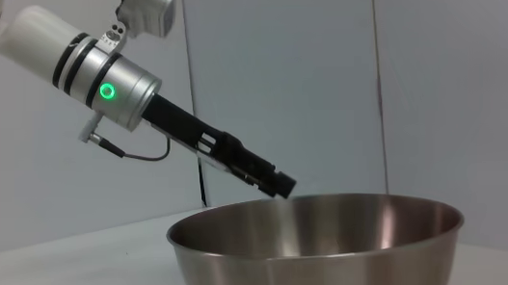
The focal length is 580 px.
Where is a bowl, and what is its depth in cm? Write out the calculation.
Location: (316, 279)
Edges: (184, 279), (447, 279)
Apparent span = 447 - 184 = 263 px
Physical span ≈ 17.8 cm
Depth = focal length × physical span / apparent span = 580 × 17.8 / 263 = 39.3 cm
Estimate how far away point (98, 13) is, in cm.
93.4
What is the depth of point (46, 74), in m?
0.53
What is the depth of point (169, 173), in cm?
100.8
